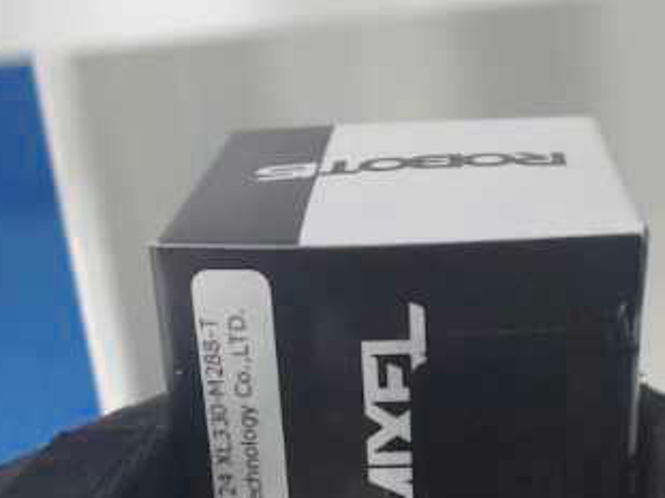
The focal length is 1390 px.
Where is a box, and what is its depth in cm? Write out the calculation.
Pixel: (400, 304)
Edge pixels: (177, 442), (631, 427)
Size in the image = sqrt((631 - 177)**2 + (442 - 427)**2) = 454 px
Physical size ~ 4.3 cm
Distance = focal length * physical size / size in the image = 1390 * 4.3 / 454 = 13.2 cm
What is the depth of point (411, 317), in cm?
12.3
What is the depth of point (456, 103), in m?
0.330
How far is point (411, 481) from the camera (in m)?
0.131
